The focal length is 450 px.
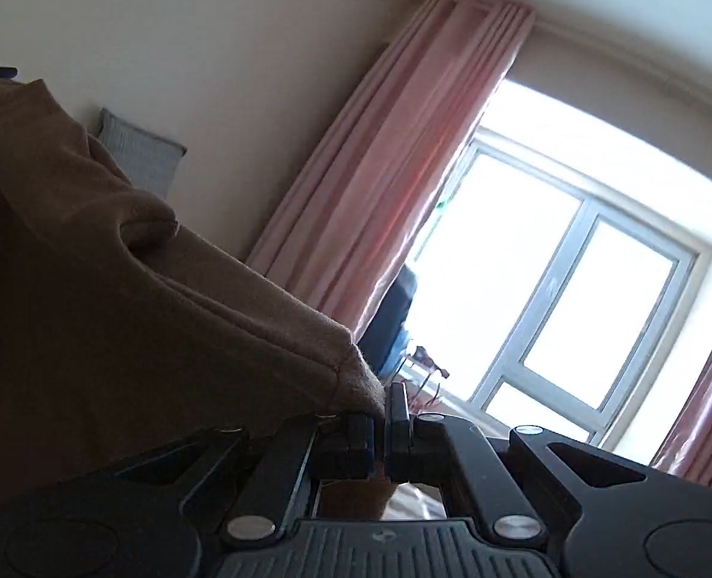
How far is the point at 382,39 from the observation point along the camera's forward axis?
2.36 metres

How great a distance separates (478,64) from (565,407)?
6.860 feet

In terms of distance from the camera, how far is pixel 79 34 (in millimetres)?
1075

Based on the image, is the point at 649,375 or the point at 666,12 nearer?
the point at 666,12

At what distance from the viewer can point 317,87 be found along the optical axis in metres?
2.19

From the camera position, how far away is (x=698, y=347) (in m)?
1.83

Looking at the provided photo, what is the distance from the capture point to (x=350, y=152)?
7.390 ft

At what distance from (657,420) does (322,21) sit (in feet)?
8.71

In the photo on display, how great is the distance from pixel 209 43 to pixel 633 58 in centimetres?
203.6

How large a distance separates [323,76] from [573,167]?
5.492ft

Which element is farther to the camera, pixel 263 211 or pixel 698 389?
pixel 263 211

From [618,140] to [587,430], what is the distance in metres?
1.75

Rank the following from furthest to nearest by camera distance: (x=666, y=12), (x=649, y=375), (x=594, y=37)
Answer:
(x=649, y=375), (x=594, y=37), (x=666, y=12)

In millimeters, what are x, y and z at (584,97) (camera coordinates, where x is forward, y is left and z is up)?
(1955, -1157, 997)

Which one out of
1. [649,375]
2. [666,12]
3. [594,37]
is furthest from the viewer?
[649,375]

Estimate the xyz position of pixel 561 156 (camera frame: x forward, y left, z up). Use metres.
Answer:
(2.595, -1.301, 0.861)

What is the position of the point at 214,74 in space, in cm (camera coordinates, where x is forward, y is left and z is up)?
(165.3, 59.6, 88.0)

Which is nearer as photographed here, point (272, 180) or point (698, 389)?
point (698, 389)

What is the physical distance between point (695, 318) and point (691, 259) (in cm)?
49.2

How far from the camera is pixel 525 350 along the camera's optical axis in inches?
105.63

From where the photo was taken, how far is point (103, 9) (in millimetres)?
1094

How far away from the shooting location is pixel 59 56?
3.483ft

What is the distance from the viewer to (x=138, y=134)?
1.42 m
